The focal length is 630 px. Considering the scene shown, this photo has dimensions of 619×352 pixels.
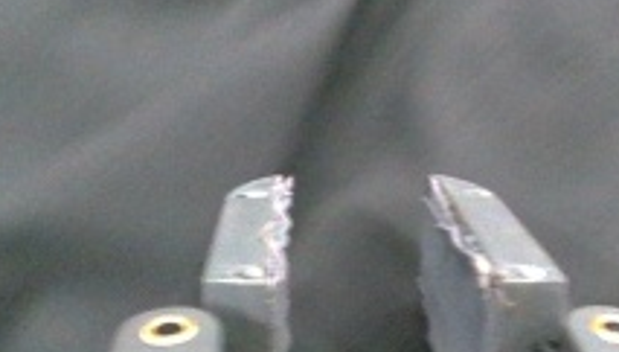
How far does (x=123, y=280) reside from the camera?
0.423 ft

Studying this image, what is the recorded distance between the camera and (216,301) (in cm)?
7.3

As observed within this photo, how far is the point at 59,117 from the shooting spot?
16.4 cm

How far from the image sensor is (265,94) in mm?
150

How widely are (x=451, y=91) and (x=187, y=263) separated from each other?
0.077 metres

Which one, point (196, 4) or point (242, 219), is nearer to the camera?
point (242, 219)

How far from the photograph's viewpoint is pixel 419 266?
11.8cm

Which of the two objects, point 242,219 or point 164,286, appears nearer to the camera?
point 242,219

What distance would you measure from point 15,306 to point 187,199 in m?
0.041

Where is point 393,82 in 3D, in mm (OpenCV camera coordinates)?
(21, -24, 162)

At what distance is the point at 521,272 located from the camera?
7.3cm

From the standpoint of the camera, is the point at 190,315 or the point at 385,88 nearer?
the point at 190,315

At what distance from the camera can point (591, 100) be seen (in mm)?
148

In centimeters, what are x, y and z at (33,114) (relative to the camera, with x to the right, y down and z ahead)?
(-7.2, -1.6, 16.5)

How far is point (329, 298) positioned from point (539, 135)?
2.51 inches

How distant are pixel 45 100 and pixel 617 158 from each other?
0.461ft

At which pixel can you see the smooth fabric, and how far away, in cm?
[126,91], 16.5 cm

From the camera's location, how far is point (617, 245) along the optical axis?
12.1 cm
